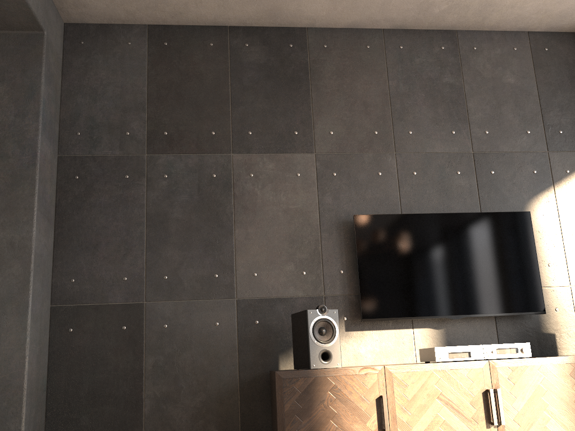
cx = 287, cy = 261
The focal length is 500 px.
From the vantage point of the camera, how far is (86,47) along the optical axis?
11.6 feet

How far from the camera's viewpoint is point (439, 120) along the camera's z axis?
366cm

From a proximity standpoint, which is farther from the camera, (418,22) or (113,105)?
(418,22)

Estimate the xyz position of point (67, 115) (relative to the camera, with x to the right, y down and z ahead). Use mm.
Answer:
(-1513, -1000, 3404)

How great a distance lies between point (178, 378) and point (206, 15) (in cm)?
253

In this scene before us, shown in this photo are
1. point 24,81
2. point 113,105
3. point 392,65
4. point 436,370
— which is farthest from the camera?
point 392,65

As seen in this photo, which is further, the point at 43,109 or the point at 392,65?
the point at 392,65

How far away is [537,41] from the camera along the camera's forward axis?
3887mm

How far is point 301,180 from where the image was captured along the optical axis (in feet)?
11.4

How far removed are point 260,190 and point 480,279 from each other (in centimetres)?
161

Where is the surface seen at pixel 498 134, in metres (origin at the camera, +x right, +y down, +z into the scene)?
(1.57, -0.94, 3.68)

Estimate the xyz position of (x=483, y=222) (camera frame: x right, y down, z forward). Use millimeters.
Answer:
(1359, -266, 3434)

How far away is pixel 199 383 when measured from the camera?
3.12 meters

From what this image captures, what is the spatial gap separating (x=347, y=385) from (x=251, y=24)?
2.68 meters

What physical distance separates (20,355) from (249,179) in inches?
69.6

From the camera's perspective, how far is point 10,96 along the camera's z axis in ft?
10.1

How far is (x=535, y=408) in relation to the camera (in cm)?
275

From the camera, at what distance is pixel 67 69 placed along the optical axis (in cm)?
347

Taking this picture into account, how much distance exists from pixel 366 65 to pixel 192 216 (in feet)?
5.68

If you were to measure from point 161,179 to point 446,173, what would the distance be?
201 centimetres

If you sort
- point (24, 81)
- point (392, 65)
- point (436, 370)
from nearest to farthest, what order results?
point (436, 370), point (24, 81), point (392, 65)

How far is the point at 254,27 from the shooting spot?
3680mm
